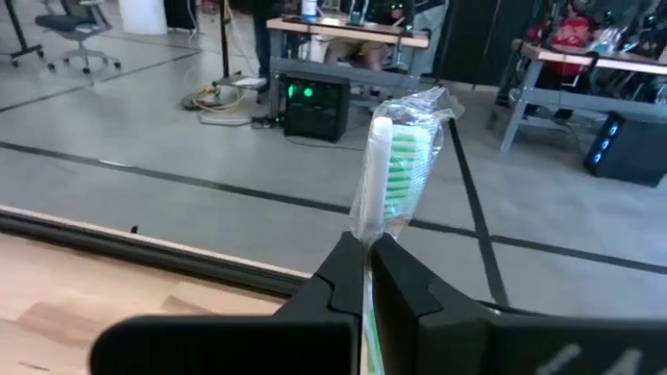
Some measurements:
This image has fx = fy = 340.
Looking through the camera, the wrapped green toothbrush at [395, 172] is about 9 cm away.
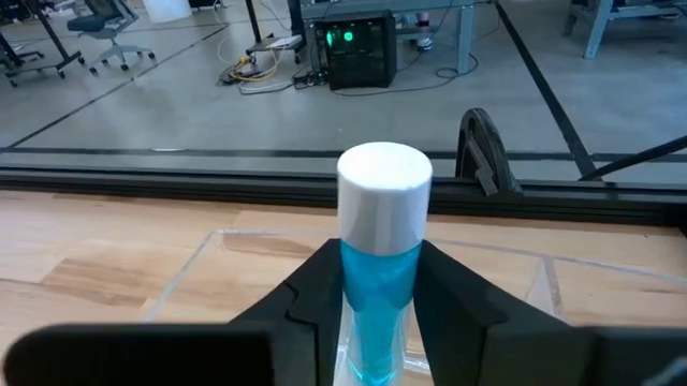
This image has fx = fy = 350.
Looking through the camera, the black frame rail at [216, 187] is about 29 cm away.
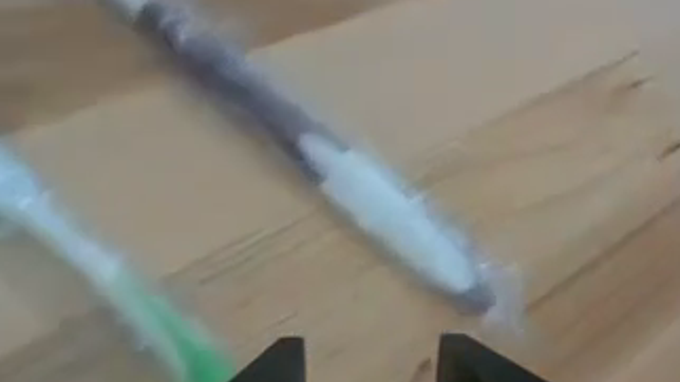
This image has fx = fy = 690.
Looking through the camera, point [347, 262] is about 18 cm away.
